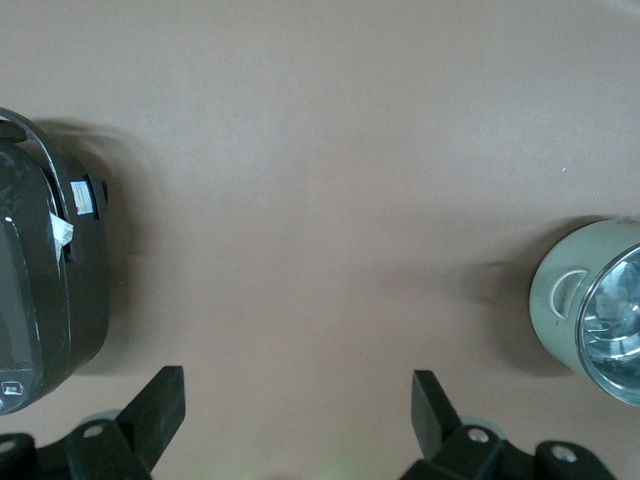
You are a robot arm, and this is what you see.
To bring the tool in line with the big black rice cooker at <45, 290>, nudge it left.
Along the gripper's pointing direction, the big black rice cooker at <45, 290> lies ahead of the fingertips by 30 centimetres.
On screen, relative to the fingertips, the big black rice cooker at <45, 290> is higher.
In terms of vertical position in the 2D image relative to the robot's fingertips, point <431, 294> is further up.
